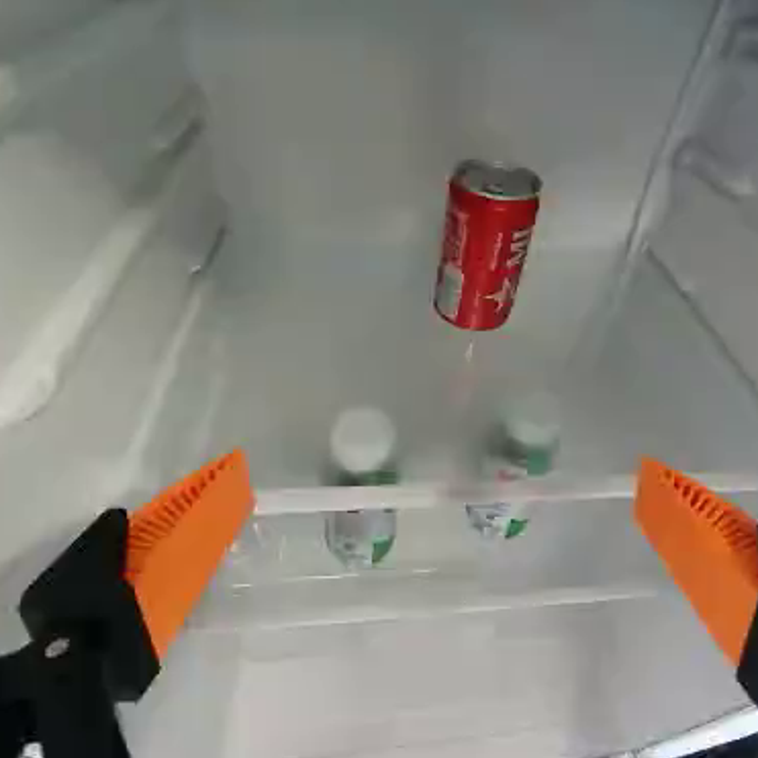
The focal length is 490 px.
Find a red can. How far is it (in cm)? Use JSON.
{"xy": [491, 195], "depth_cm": 28.9}
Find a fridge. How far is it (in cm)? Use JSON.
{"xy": [127, 113], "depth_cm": 24.5}
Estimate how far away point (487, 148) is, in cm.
40.3
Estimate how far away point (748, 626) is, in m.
0.117
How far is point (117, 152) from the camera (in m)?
0.236
